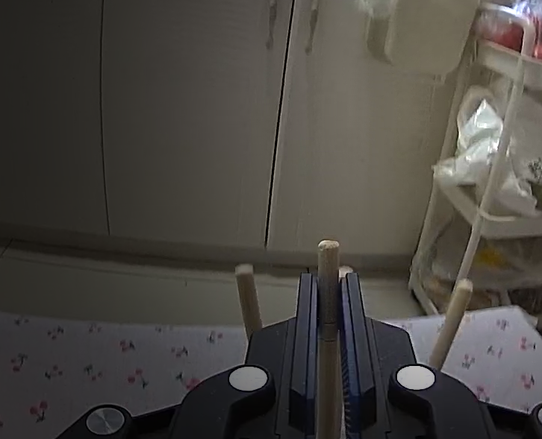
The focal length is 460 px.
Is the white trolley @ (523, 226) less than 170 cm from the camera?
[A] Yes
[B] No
[A]
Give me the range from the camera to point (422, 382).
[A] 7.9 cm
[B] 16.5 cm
[A]
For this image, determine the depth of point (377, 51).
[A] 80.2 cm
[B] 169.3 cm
[A]
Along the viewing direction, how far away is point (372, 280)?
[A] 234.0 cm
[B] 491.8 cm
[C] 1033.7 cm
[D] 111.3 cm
[D]
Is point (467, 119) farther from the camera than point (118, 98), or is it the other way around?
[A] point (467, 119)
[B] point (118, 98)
[B]
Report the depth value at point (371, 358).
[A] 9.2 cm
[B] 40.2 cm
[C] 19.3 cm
[A]
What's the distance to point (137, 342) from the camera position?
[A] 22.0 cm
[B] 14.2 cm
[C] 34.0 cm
[C]
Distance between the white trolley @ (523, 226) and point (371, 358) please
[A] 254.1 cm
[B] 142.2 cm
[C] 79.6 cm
[C]
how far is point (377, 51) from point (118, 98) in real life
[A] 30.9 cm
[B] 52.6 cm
[B]
